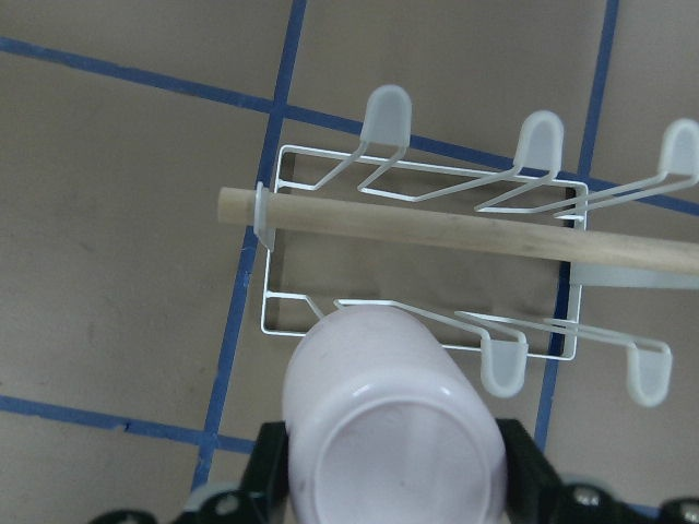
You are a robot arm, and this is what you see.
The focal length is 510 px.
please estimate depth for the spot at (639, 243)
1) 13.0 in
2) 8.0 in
2
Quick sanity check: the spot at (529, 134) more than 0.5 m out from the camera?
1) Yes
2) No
2
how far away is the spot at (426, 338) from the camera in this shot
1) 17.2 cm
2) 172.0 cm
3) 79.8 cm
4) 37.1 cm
1
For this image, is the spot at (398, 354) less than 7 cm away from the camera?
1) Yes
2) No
2
